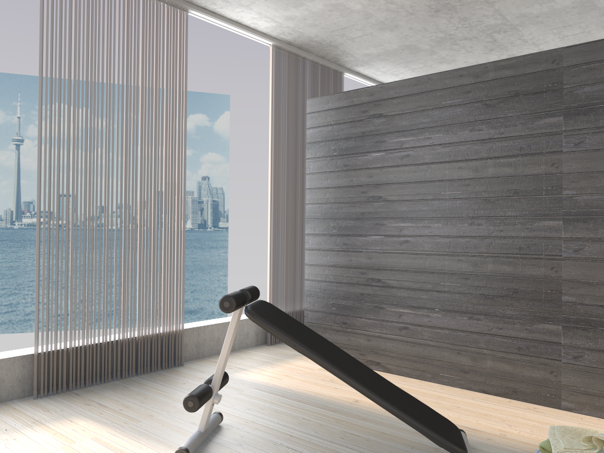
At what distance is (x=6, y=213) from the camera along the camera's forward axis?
2945cm

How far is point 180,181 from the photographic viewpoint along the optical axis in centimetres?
399

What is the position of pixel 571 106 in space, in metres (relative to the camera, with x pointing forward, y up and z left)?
(3.06, 0.70, -1.58)

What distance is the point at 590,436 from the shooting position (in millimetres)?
2163

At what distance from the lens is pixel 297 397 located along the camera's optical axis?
3.26m

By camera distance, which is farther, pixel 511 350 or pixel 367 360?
pixel 367 360

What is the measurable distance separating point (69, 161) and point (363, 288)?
88.1 inches

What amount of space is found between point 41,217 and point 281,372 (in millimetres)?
30146

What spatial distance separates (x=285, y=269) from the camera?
16.0 feet

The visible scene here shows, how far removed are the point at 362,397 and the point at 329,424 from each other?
518 millimetres

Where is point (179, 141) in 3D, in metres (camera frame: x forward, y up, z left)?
(3.96, 0.64, 0.93)

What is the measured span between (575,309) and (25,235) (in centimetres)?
3187

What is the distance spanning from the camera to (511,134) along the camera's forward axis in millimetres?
3283

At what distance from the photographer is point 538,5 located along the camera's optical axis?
3.96 metres

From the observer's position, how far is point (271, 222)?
4.72 m

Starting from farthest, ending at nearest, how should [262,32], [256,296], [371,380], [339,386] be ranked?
1. [262,32]
2. [339,386]
3. [256,296]
4. [371,380]

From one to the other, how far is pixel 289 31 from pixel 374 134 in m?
1.33

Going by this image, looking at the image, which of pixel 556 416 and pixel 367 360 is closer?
pixel 556 416

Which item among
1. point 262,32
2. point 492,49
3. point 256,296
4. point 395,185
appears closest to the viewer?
point 256,296

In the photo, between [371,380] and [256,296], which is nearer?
[371,380]

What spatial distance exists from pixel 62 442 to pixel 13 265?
1221 inches

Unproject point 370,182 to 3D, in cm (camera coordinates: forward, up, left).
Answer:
(396, 33, -52)

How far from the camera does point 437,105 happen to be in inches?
142
